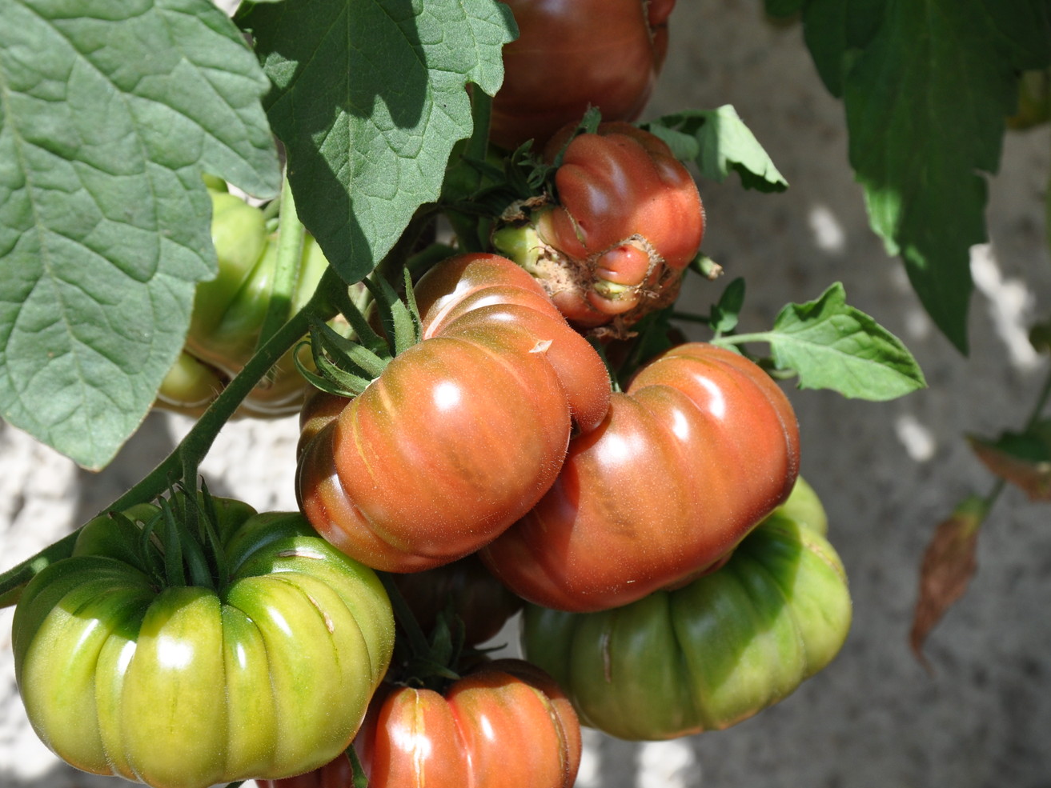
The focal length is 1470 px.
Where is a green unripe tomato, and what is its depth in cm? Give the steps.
Location: (202, 652)
Endpoints: (18, 667), (394, 638)
Span in pixels = sqrt((394 - 18)^2 + (667 - 638)^2) = 377 px
Physical span ≈ 8.0 cm
Depth = focal length * physical span / span in pixels = 1470 * 8.0 / 377 = 31.2 cm
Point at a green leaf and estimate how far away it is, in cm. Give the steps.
Location: (840, 350)
Endpoints: (729, 337), (925, 383)
Span in pixels = sqrt((925 - 729)^2 + (383 - 337)^2) = 201 px
Physical span ≈ 5.4 cm
Depth = focal length * physical span / span in pixels = 1470 * 5.4 / 201 = 39.5 cm
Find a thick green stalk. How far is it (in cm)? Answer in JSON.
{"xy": [62, 549], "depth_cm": 34.8}
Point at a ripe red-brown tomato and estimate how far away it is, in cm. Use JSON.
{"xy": [455, 767], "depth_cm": 34.4}
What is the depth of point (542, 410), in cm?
30.7
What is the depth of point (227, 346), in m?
0.399
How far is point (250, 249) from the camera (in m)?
0.394
